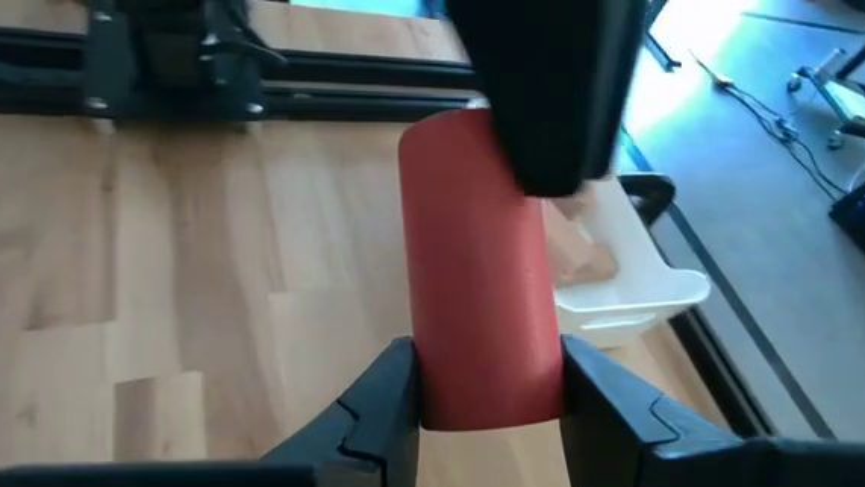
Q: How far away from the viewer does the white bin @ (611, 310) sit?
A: Approximately 0.306m.
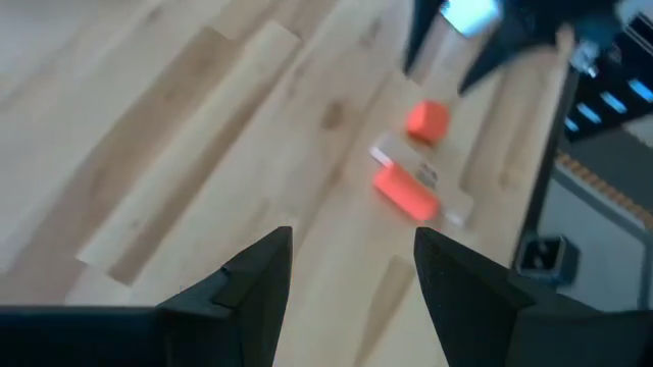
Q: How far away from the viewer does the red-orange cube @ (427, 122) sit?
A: Approximately 0.337m.
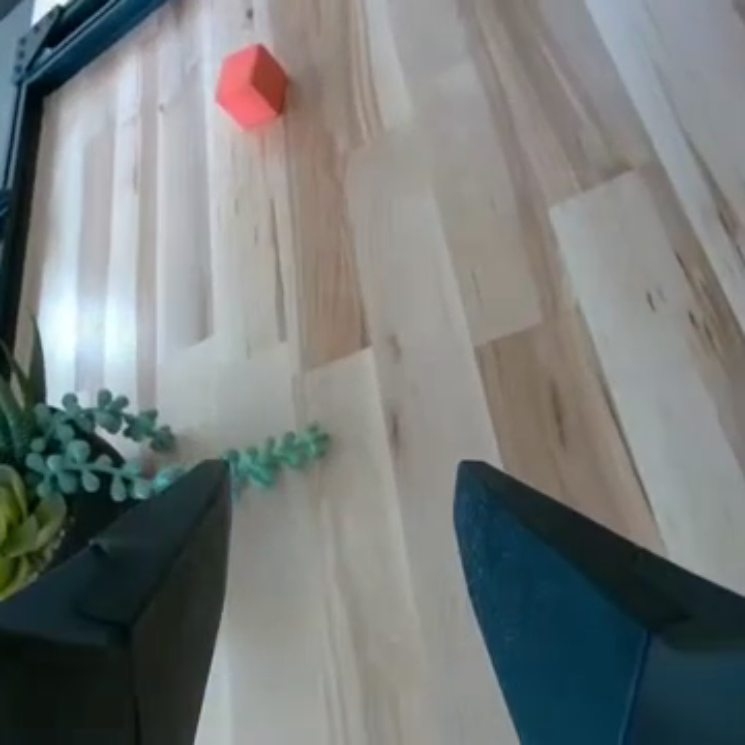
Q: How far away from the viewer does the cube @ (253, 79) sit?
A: Approximately 0.388m.
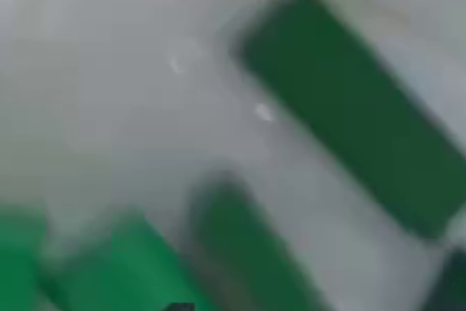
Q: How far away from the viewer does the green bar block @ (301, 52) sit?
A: Approximately 0.179m.
